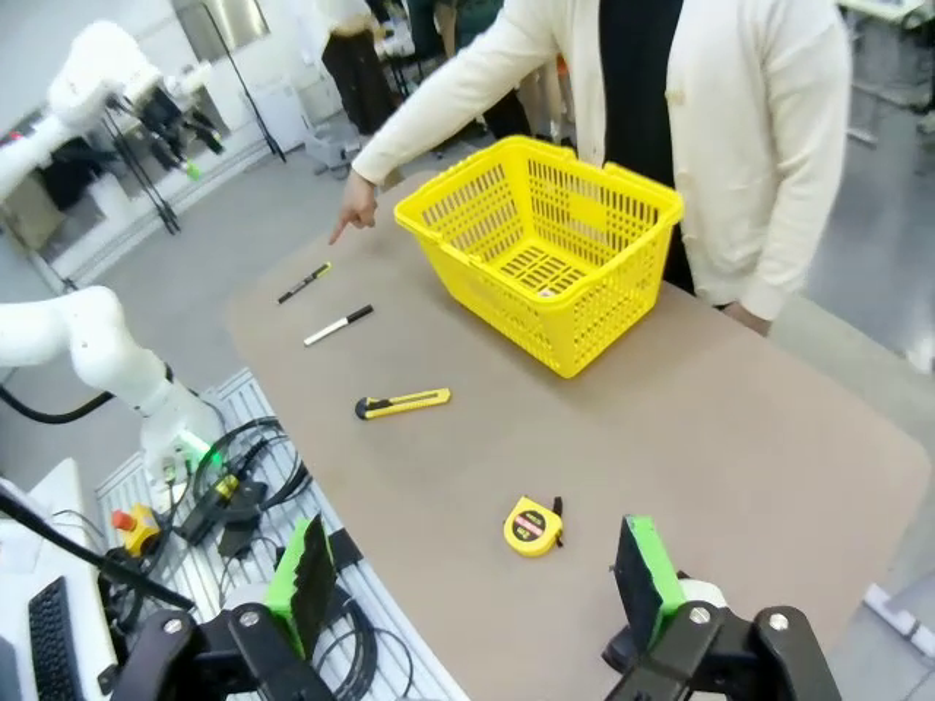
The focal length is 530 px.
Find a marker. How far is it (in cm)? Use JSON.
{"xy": [361, 313], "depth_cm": 91.8}
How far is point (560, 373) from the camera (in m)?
0.698
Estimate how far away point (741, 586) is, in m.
0.482
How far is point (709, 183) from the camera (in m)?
0.659
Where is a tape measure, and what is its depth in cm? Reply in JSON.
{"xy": [533, 526], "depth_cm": 57.3}
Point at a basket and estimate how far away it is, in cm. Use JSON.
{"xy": [547, 241], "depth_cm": 89.7}
